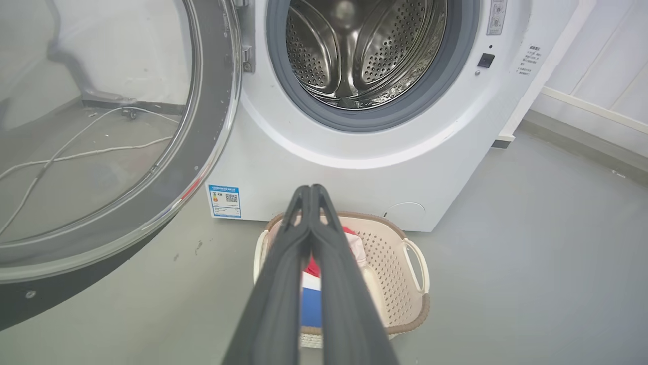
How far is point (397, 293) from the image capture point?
511 millimetres

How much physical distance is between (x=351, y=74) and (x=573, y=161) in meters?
1.288

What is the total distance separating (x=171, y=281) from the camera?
0.540m

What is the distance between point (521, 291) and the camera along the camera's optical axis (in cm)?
63.6

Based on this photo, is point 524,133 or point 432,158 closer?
point 432,158

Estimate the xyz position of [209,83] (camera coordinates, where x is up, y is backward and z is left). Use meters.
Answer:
(0.117, -0.316, 0.142)

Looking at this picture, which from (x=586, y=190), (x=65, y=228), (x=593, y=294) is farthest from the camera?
(x=586, y=190)

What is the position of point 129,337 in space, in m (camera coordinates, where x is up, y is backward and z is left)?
(-0.303, -0.450, 0.359)

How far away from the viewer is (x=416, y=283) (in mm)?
462

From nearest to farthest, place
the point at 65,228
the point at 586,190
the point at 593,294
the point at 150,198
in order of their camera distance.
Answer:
the point at 65,228
the point at 150,198
the point at 593,294
the point at 586,190

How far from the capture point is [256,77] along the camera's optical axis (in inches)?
17.25

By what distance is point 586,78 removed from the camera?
1.360m

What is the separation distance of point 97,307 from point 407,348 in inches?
24.83

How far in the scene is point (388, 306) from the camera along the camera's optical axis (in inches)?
20.85

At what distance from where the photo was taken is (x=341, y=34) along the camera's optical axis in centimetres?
72.9

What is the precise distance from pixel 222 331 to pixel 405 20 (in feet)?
2.905

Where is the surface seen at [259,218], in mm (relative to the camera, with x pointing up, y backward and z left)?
(-111, -649, 162)

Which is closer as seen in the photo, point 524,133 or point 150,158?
point 150,158

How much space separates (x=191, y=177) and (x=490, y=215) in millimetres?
924

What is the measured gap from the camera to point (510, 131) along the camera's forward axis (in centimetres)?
118.9

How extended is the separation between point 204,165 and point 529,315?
2.607 ft

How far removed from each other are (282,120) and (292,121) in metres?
0.020

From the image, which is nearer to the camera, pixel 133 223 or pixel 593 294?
pixel 133 223
